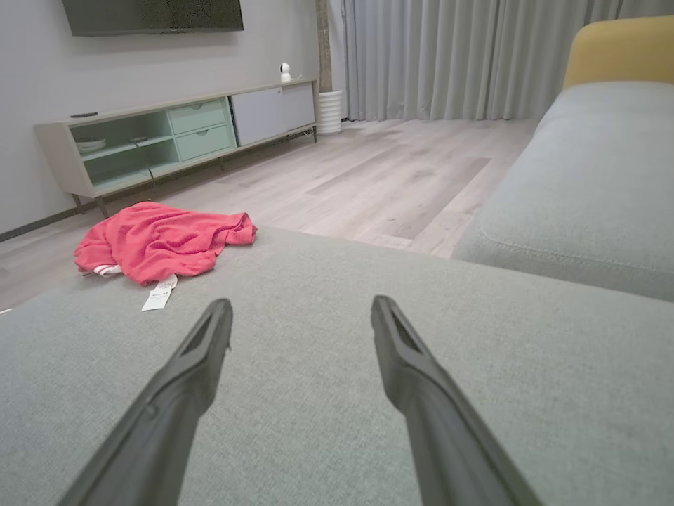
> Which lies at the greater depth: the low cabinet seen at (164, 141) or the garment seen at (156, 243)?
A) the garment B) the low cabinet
B
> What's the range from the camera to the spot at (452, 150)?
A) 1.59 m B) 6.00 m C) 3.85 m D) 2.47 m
D
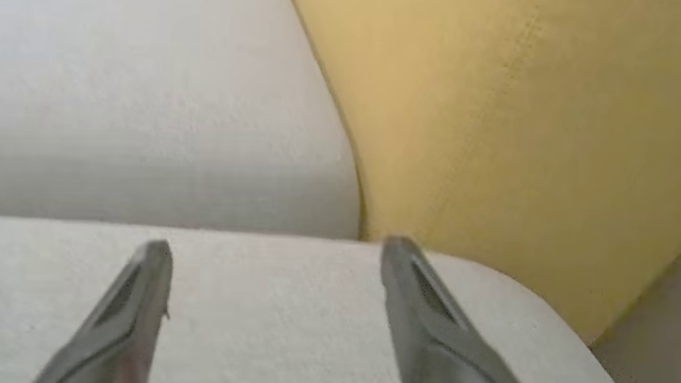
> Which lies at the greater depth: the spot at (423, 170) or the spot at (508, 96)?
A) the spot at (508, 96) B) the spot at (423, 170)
B
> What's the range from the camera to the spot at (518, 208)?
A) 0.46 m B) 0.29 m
A
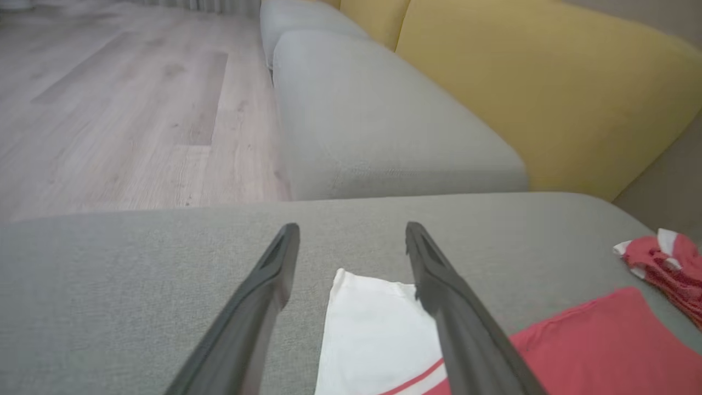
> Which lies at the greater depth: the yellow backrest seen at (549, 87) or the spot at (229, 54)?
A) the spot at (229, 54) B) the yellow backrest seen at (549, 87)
A
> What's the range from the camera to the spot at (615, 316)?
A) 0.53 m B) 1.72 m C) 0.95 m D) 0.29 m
D
